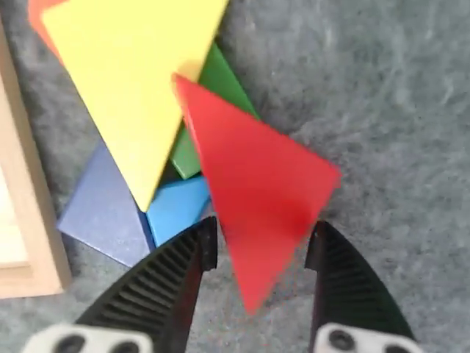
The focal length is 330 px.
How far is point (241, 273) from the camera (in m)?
0.12
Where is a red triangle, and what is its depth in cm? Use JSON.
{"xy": [256, 177], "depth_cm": 11.2}
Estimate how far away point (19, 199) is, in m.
0.13
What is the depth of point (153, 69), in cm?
11.1
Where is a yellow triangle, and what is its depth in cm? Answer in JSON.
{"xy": [131, 81], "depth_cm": 11.2}
